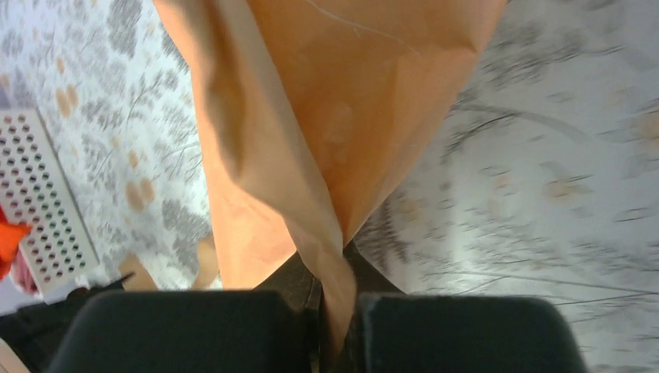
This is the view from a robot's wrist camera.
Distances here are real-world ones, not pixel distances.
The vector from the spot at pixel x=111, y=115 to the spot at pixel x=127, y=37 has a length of 10 centimetres.
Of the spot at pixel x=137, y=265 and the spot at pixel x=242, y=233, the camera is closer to the spot at pixel x=242, y=233.
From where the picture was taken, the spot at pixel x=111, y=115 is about 38 centimetres away.
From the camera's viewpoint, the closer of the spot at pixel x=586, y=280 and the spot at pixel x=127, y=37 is the spot at pixel x=586, y=280.
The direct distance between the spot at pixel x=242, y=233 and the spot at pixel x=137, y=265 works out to 35 centimetres.
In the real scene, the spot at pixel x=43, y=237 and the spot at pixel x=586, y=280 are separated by 66 centimetres, point to point.
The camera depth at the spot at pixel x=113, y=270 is 53 centimetres.
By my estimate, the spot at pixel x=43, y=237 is 50 centimetres from the camera.
